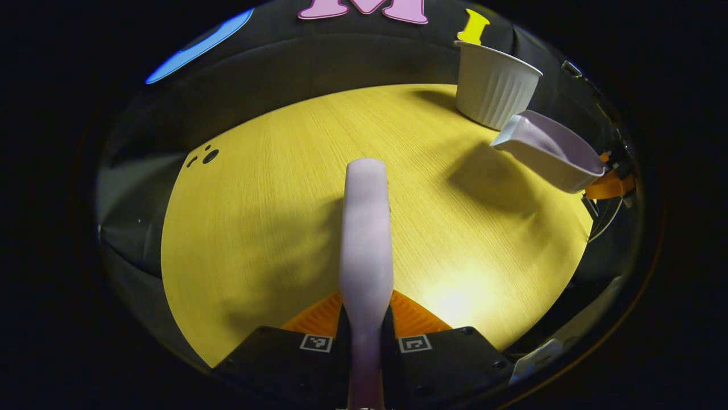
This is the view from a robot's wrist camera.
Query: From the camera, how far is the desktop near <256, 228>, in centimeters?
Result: 18.6
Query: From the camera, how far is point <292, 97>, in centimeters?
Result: 34.3
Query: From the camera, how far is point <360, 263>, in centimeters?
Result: 11.2
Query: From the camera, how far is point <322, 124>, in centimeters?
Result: 29.6
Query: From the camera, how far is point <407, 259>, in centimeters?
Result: 16.5
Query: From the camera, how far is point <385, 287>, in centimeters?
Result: 10.8
